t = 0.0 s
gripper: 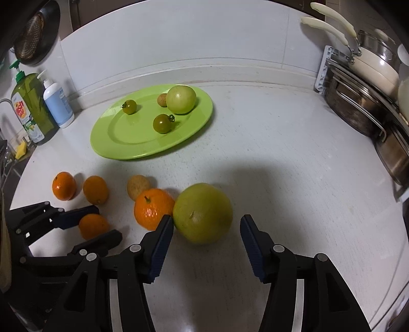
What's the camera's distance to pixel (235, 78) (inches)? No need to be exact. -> Approximately 14 inches
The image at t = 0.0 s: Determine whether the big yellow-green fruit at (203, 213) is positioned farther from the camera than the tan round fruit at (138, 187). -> No
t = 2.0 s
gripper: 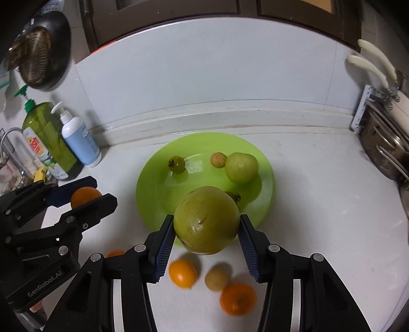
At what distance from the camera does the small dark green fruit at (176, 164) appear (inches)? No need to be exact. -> Approximately 10 inches
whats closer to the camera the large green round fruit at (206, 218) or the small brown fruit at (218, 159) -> The large green round fruit
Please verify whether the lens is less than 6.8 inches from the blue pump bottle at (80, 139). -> No
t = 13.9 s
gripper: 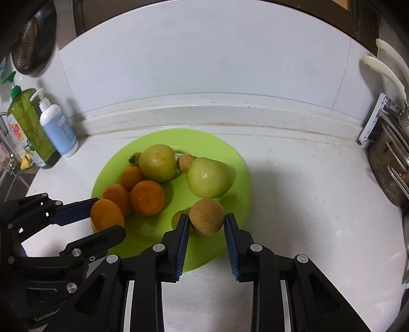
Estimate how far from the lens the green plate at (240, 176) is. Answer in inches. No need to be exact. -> Approximately 8 inches
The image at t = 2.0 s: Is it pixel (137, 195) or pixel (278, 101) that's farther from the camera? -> Pixel (278, 101)
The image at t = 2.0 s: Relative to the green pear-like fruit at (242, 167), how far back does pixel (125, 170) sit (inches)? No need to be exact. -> Approximately 3 inches
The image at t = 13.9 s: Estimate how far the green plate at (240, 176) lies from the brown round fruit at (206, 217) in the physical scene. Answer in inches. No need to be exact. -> Approximately 4 inches
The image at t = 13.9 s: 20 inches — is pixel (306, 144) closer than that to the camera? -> Yes
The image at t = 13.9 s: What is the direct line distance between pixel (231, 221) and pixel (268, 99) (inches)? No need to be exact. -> Approximately 10 inches
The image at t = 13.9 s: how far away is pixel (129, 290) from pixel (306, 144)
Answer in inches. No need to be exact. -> Approximately 14 inches
